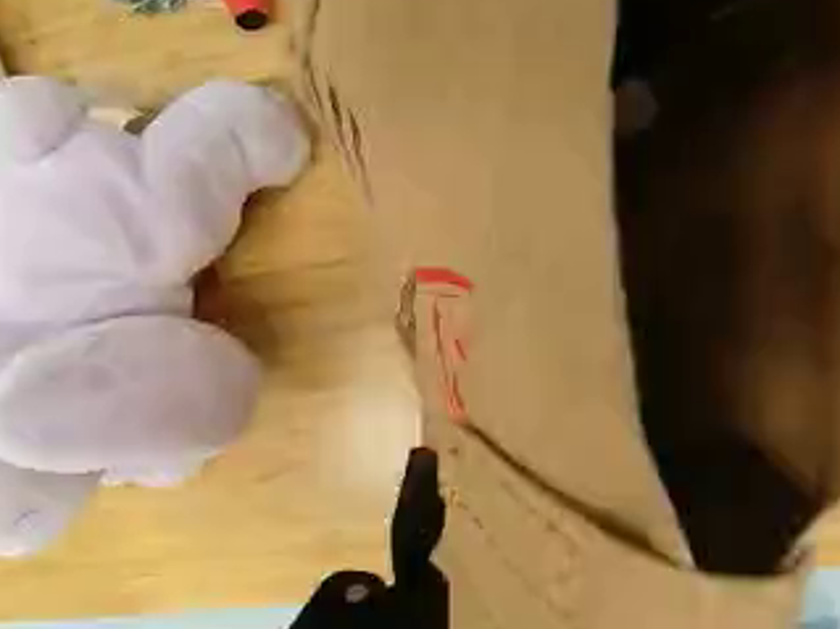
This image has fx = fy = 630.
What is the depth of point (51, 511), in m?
0.339
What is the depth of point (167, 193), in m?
0.363
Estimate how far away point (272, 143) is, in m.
0.402
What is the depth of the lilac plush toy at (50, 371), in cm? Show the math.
Physical size ≈ 24.5 cm
Opposite edges: (12, 553), (104, 120)
Apparent size = √((104 - 12)² + (553 - 120)²) = 443 px
Distance from the camera = focal length × physical size / apparent size = 630 × 24.5 / 443 = 34.8 cm
